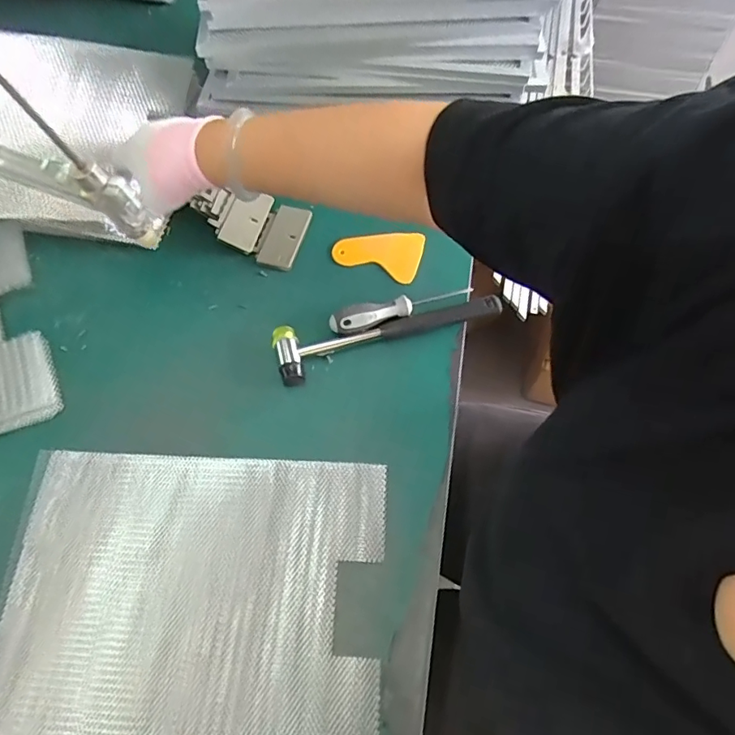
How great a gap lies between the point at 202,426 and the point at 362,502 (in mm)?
190

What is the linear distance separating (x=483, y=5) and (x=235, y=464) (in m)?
0.498

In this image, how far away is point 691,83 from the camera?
136.2 cm

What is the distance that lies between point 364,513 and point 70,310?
400 millimetres

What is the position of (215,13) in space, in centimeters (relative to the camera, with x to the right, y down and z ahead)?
(-14.5, -33.7, 49.5)

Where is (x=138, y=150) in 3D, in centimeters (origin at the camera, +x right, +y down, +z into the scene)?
(-20.2, -19.1, 45.9)

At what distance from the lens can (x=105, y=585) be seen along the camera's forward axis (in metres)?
0.461

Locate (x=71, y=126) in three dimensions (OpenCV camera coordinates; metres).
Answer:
(-0.350, -0.285, 0.615)

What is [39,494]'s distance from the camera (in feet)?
1.620

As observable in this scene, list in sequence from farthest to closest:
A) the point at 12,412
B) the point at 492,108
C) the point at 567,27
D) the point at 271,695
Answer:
the point at 567,27 > the point at 12,412 > the point at 271,695 > the point at 492,108

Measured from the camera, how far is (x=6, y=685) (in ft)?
1.397

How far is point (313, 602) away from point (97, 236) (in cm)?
46.4

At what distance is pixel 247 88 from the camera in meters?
0.566

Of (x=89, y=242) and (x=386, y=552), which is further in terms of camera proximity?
(x=89, y=242)

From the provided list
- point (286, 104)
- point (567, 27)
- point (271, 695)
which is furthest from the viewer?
point (567, 27)

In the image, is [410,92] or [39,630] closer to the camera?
[39,630]

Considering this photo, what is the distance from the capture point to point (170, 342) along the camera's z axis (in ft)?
1.867

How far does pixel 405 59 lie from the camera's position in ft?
1.725

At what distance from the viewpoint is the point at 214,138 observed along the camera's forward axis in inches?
17.58

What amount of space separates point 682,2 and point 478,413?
1232 millimetres

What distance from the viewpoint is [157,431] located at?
1.780 feet

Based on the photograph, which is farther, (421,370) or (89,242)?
(89,242)

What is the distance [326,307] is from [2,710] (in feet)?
1.489
